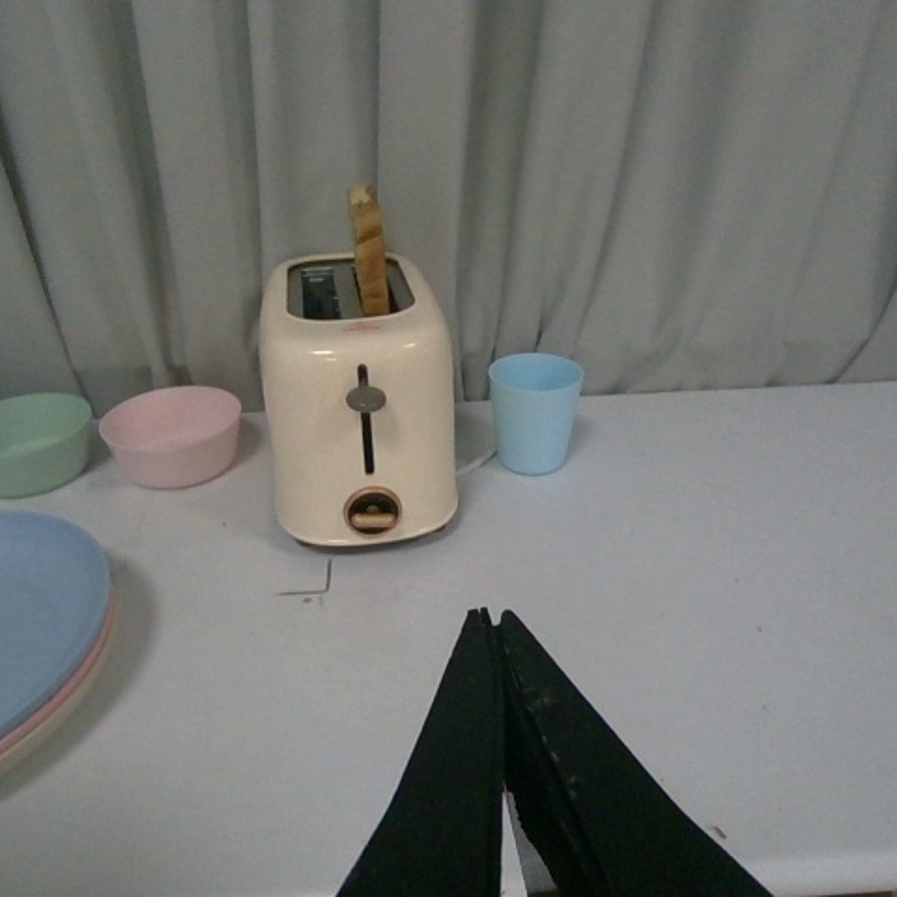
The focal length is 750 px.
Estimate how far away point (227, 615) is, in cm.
48.5
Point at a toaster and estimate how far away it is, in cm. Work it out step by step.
Pixel: (355, 384)
Opposite edges: (266, 405), (453, 393)
Size in pixels = √((453 − 266)² + (405 − 393)²) = 187 px
Physical size ≈ 12.3 cm
Distance from the camera = focal length × physical size / size in pixels = 750 × 12.3 / 187 = 49.3 cm
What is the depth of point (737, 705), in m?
0.415
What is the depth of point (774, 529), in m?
0.554
